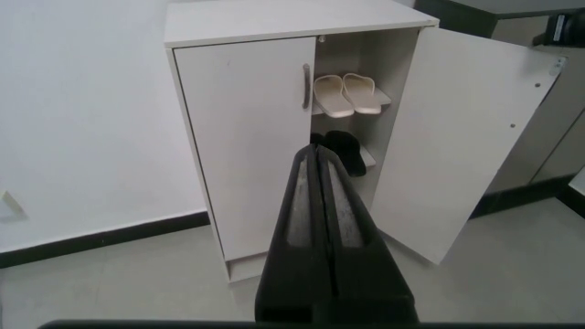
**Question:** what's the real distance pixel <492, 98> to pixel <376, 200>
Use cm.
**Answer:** approx. 46cm

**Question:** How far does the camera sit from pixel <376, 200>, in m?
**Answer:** approx. 0.96m

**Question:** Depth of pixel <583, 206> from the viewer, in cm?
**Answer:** approx. 141cm

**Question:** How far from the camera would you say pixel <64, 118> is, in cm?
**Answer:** approx. 80cm

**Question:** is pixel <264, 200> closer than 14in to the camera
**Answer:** no

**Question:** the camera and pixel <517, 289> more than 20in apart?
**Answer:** yes

